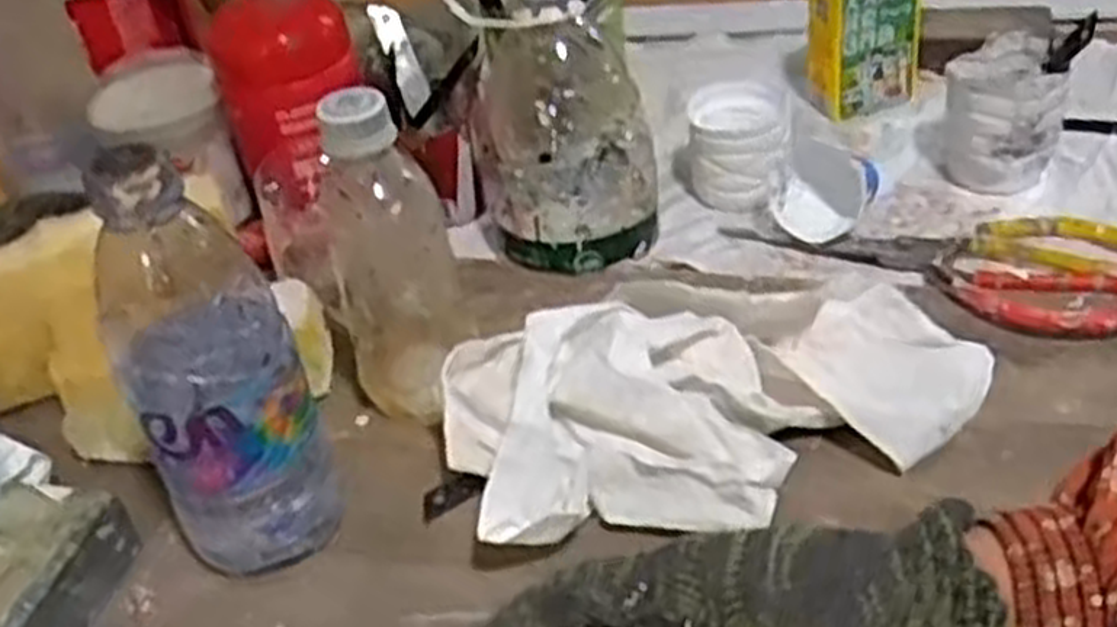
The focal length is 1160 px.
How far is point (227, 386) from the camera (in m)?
0.43
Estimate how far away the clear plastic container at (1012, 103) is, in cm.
70.6
